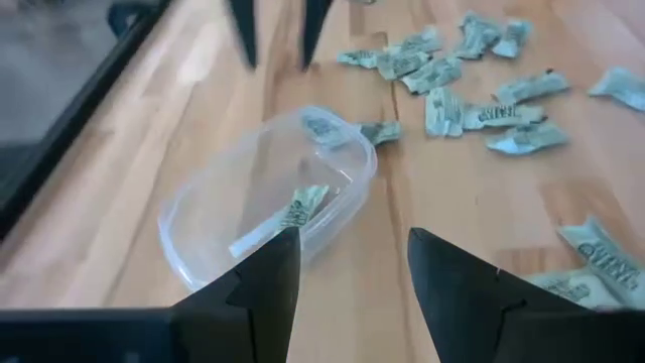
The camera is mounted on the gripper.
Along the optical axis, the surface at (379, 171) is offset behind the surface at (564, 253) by 6.3 cm.
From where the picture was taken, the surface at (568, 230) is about 20.4 cm away.
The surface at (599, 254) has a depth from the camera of 18.9 cm.
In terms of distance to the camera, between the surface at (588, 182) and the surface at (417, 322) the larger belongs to the surface at (588, 182).
